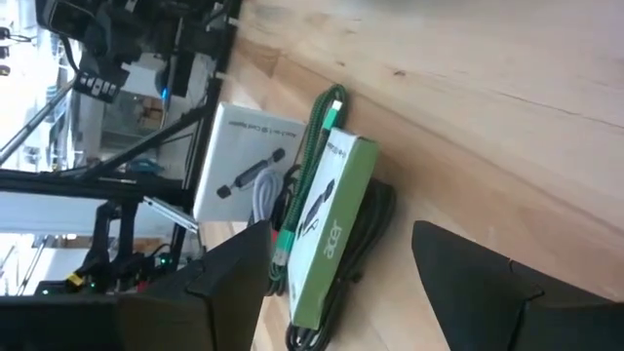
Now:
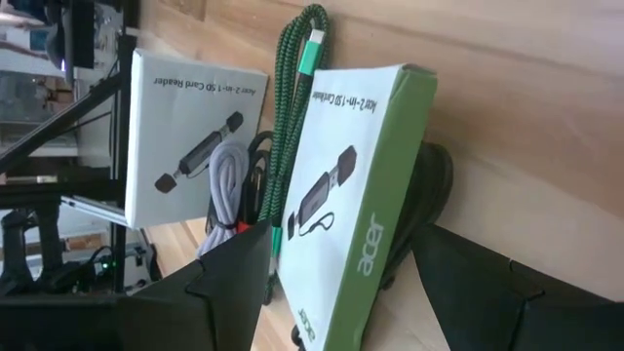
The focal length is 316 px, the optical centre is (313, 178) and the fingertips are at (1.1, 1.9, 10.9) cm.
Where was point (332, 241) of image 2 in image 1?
[314, 237]
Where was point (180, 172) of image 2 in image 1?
[235, 185]
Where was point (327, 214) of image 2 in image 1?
[315, 220]
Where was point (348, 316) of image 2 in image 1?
[315, 284]
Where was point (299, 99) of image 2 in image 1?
[320, 145]
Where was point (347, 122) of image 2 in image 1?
[335, 164]
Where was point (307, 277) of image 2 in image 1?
[300, 262]
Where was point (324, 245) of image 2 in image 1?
[310, 240]
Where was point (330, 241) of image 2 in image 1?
[313, 237]
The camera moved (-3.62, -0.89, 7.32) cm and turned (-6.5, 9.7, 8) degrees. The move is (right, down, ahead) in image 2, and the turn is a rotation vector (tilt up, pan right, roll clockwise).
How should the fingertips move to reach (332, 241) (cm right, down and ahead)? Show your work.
In image 1: (314, 237)
Lens distortion: small
Without the rotation = (314, 237) rotated by (6.5, -9.7, -8) degrees = (266, 204)
Disparity in x = 266 - 332 = -66 px
Pixels from centre = 266 - 313 = -47 px
Depth = (focal length * move right - pixels from centre * move ahead) / disparity = (316 * (-3.62) - (-47) * 7.32) / (-66) = (-1143.92 - (-344.04)) / (-66) = -799.88 / (-66) = 12.1 cm
Right of the camera = (x - centre x) * depth / focal length = (332 - 313) * 12.1 / 316 = 0.7 cm
Down from the camera = (y - centre y) * depth / focal length = (241 - 178) * 12.1 / 316 = 2.4 cm
Offset = (right, down, depth) - fingertips = (0.7, 2.4, 12.1) - (1.1, 1.9, 10.9) = (-0.4, 0.5, 1.2) cm
Between the fingers? maybe
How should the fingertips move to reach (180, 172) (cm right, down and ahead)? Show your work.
In image 1: (235, 185)
Lens distortion: small
Without the rotation = (235, 185) rotated by (6.5, -9.7, -8) degrees = (174, 164)
Disparity in y = 164 - 172 = -8 px, too small to triangulate
Estimated depth: about 23.0 cm
Right of the camera = (x - centre x) * depth / focal length = (180 - 313) * 23.0 / 316 = -9.7 cm
Down from the camera = (y - centre y) * depth / focal length = (172 - 178) * 23.0 / 316 = -0.4 cm
Offset = (right, down, depth) - fingertips = (-9.7, -0.4, 23.0) - (1.1, 1.9, 10.9) = (-10.8, -2.3, 12.1) cm
Between the fingers? no
